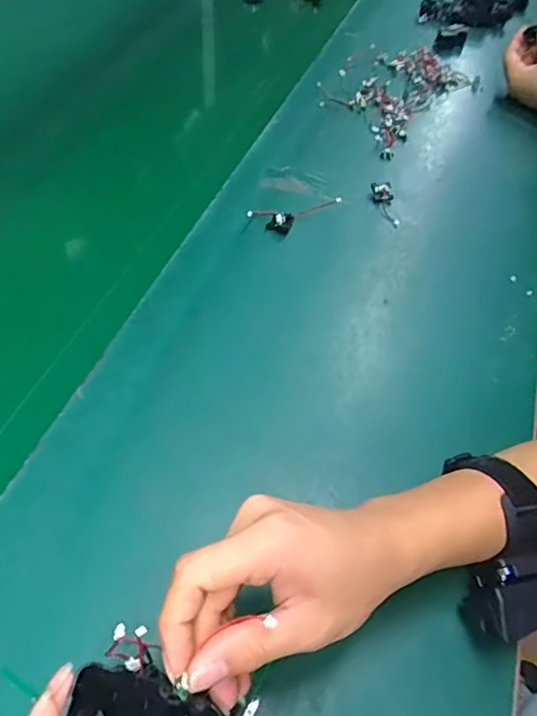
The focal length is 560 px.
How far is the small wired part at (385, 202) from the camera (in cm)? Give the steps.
Opposite edges: (385, 182), (395, 228)
Actual span ≈ 5.2 cm
Span in pixels = √((395 - 385)² + (228 - 182)²) = 47 px
Depth = focal length × actual span / span in pixels = 560 × 5.2 / 47 = 62.0 cm
